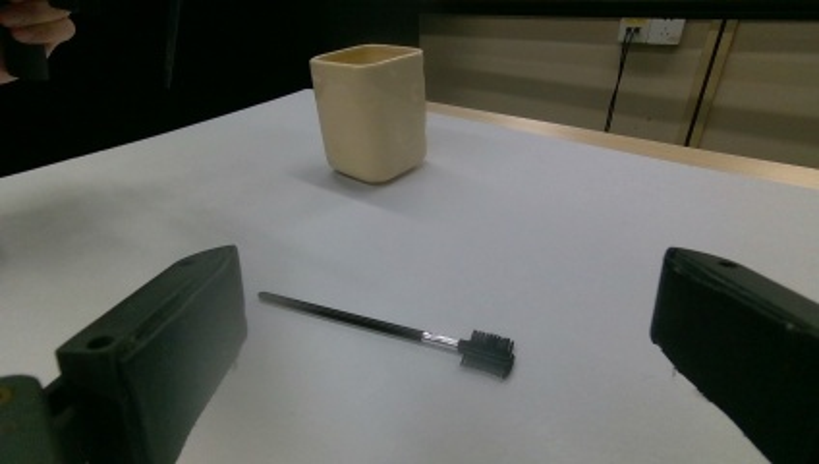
Operator: Assuming the cream square cup and the wall socket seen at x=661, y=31 were identical in real size, which would cover more pixels, the cream square cup or the wall socket?
Robot: The cream square cup.
Operator: Suppose a detector swapped the horizontal pixel positions of the wall socket and the cream square cup, with x growing rightward. Would the x-value it gives the wall socket be too small or too large?
Robot: Too small.
Operator: To find the wall socket in a copy of this photo flipped top-to-bottom, should you look on the right or left?
Robot: Right.
